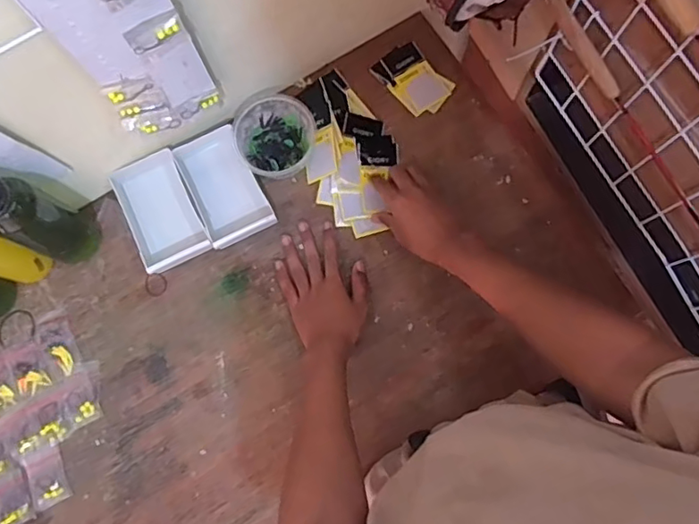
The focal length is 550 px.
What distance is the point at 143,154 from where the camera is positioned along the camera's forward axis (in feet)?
2.157

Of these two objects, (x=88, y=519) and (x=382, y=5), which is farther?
(x=382, y=5)

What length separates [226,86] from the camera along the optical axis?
0.657 m

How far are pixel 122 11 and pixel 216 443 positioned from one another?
468 mm

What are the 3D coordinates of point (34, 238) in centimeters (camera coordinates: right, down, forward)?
(-34.2, -2.6, 60.0)

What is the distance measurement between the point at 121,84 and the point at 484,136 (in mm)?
435

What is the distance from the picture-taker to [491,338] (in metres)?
0.663

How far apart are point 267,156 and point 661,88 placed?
0.439m

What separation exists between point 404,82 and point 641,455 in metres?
0.547

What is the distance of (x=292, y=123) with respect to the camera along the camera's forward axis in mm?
698

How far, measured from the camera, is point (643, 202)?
2.194 feet

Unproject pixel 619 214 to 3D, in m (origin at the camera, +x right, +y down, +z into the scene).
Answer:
(0.347, -0.061, 0.711)

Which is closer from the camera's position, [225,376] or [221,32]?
[221,32]

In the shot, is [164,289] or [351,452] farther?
[164,289]

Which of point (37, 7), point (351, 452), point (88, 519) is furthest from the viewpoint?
point (88, 519)

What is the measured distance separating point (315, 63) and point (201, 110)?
184mm

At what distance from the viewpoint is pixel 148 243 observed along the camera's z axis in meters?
0.695

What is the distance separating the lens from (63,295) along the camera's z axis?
0.685 m

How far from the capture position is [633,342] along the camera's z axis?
410 millimetres

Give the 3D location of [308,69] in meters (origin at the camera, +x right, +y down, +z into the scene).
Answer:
(-0.054, -0.255, 0.731)

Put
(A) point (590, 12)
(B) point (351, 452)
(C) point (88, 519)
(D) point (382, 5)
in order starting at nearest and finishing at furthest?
1. (B) point (351, 452)
2. (A) point (590, 12)
3. (C) point (88, 519)
4. (D) point (382, 5)

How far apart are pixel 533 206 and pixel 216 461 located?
19.54 inches

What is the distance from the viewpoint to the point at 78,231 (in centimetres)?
65.7
